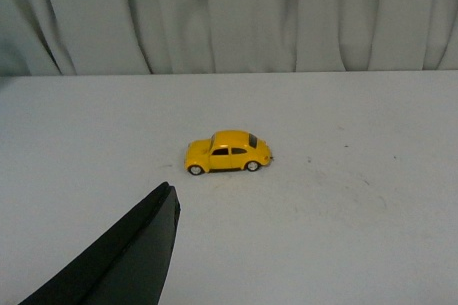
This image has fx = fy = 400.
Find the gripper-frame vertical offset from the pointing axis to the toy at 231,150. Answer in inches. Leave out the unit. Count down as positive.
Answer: 8.9
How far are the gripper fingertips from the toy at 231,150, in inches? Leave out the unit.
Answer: 15.3
